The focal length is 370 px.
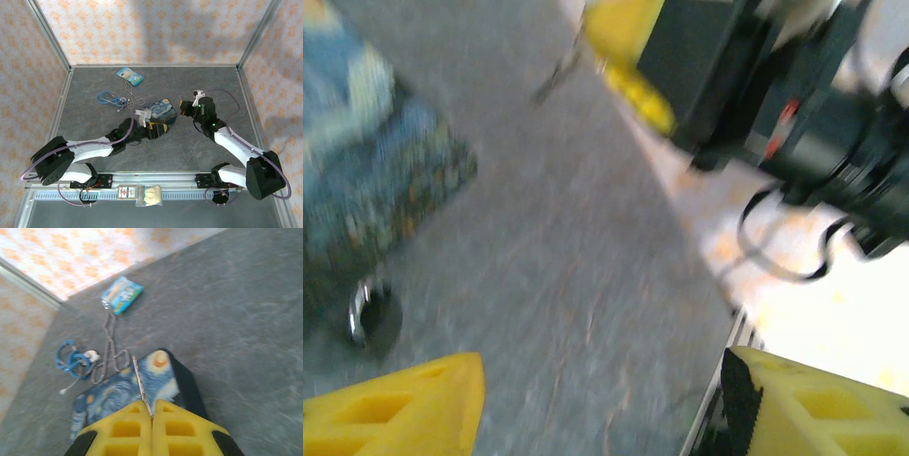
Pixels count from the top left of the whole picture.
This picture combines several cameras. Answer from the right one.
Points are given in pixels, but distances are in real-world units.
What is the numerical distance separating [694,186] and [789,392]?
2.000ft

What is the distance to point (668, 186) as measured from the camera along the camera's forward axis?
2.222ft

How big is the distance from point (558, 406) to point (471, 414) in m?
0.207

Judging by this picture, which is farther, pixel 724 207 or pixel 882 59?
pixel 724 207

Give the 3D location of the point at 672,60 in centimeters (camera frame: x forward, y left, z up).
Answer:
(15.6, -3.0, 7.0)

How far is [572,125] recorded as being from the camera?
47.7cm

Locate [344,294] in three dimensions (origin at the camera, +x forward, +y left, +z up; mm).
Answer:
(197, 137, -35)

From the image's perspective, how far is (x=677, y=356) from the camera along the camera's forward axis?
0.421 meters

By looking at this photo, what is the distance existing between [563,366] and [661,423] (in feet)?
0.420

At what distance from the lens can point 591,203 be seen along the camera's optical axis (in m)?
0.428

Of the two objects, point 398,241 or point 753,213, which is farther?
point 753,213

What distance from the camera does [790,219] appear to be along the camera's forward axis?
1.938ft

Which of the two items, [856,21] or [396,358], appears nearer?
[856,21]

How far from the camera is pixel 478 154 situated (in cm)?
32.2

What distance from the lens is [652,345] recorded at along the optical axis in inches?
15.50

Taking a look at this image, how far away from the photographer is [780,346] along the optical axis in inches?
25.05

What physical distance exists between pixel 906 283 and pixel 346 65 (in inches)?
26.93
